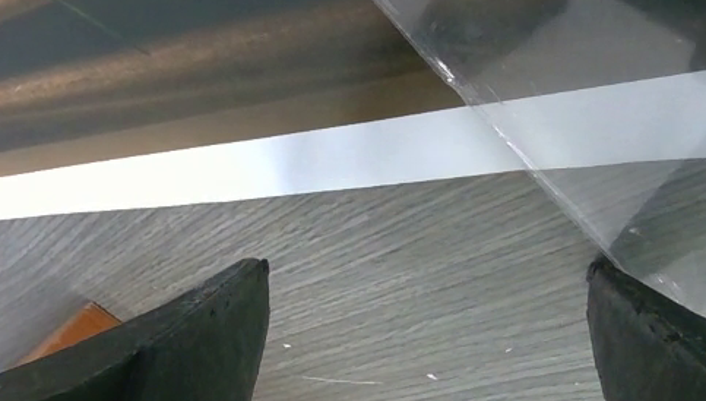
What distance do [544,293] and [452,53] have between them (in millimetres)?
71

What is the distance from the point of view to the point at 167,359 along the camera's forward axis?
0.319 ft

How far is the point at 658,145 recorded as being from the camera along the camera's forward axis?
0.361ft

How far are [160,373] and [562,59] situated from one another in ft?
0.268

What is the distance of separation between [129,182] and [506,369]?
0.123 meters

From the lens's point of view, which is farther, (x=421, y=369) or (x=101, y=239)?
(x=101, y=239)

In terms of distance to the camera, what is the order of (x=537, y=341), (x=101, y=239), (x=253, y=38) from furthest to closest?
(x=101, y=239) > (x=537, y=341) > (x=253, y=38)

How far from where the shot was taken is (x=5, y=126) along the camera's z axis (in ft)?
0.657

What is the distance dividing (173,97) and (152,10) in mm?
23

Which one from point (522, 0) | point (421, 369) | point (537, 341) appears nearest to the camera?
point (522, 0)

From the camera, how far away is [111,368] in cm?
8.7

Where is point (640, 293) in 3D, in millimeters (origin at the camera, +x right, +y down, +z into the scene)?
(54, 18, 113)

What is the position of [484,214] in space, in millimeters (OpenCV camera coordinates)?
(31, 3, 146)

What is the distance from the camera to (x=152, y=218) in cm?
21.0

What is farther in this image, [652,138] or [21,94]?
[21,94]

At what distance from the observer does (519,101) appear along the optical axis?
0.116 metres

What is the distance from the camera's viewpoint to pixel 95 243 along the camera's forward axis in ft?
0.781

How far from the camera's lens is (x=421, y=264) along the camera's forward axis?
6.62 inches

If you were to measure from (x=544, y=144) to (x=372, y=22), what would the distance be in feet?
0.133

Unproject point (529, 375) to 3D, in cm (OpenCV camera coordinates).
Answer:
(5.3, 5.2, 18.2)

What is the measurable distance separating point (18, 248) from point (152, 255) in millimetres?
77

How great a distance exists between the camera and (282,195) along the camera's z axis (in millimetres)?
174

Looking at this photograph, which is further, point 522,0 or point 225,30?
point 225,30
